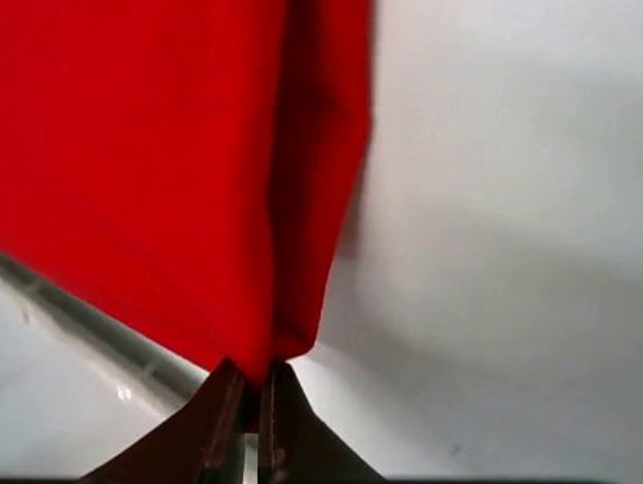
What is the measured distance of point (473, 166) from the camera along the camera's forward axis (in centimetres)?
12.1

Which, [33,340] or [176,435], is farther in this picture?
[33,340]

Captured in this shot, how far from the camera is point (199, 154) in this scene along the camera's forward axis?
14.1 centimetres

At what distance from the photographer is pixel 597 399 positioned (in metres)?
0.126

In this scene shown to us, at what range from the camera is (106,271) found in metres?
0.197

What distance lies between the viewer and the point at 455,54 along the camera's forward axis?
4.47 inches

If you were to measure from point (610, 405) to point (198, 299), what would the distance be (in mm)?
95

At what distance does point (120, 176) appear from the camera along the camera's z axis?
6.62 inches

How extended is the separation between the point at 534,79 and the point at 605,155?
0.056 ft

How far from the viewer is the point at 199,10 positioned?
12.7 centimetres

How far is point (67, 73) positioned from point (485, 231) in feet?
0.394

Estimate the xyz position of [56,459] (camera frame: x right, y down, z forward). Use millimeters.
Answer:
(-205, 167, 450)

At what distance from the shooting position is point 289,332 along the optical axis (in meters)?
0.147

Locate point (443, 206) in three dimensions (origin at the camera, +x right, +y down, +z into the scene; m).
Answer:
(0.025, -0.007, 0.129)

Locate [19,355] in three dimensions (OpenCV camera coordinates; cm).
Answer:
(-18.9, 7.0, 37.1)

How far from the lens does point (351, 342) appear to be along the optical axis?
16.7 cm

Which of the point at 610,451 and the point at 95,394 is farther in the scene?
the point at 95,394

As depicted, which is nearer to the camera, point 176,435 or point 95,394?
point 176,435

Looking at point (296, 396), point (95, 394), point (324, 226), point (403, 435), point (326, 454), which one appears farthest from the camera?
point (95, 394)

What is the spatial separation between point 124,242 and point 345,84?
0.089 metres

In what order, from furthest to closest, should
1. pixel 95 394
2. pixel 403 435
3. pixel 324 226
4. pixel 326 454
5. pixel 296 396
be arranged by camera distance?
1. pixel 95 394
2. pixel 403 435
3. pixel 324 226
4. pixel 296 396
5. pixel 326 454

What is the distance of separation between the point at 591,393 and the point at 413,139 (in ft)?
0.207

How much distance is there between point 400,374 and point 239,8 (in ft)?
0.311
